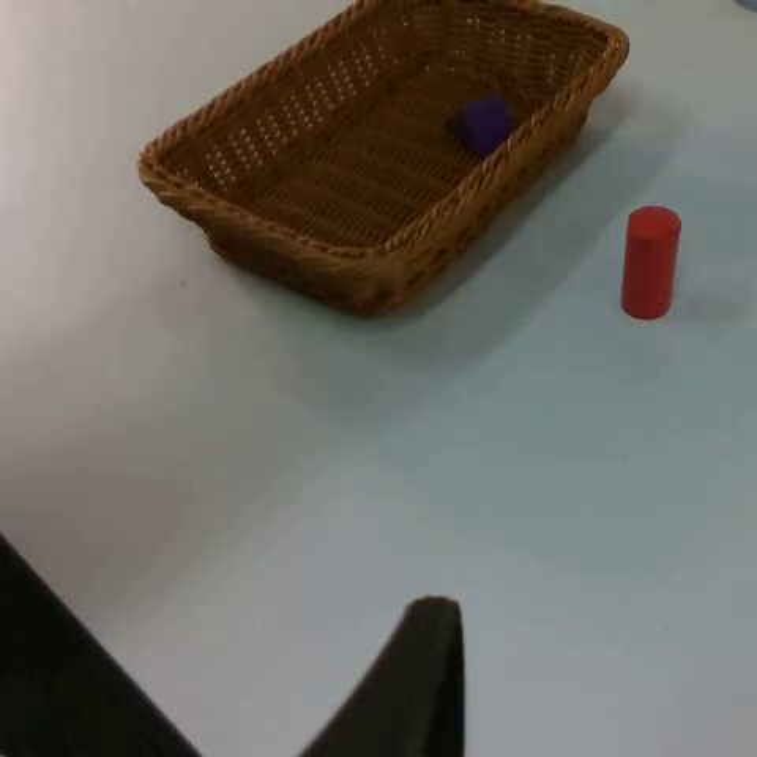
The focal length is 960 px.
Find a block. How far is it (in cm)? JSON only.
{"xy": [484, 123], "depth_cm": 64.4}
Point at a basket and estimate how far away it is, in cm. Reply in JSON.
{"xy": [369, 261], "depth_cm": 49.9}
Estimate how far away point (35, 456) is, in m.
0.51
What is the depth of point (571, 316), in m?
0.57
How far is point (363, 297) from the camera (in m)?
0.55
